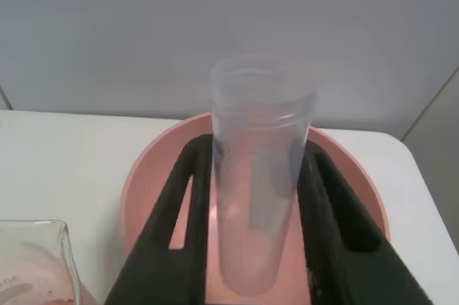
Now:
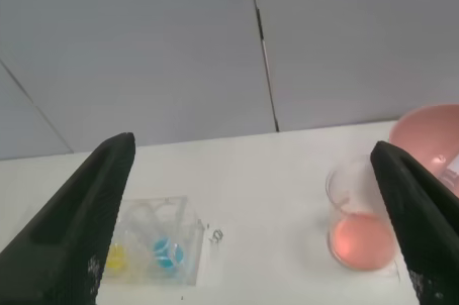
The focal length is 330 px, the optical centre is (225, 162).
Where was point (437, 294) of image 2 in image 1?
on the gripper
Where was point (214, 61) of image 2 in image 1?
out of view
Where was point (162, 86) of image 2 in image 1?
out of view
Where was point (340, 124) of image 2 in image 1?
[118, 114]
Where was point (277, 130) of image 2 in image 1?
[8, 107]
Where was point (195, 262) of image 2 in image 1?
out of view
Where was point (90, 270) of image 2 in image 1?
on the gripper
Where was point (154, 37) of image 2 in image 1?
out of view
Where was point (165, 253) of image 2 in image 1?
out of view
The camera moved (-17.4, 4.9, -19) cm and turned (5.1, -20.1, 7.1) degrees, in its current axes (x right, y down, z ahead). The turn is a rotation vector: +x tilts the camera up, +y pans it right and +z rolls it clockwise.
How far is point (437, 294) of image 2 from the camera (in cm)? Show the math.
Same point in image 1: it moves with the camera, so can't triangulate
Depth ≈ 8.2 cm
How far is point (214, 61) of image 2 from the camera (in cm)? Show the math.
Same point in image 1: out of view, so can't triangulate
Depth ≈ 46.1 cm
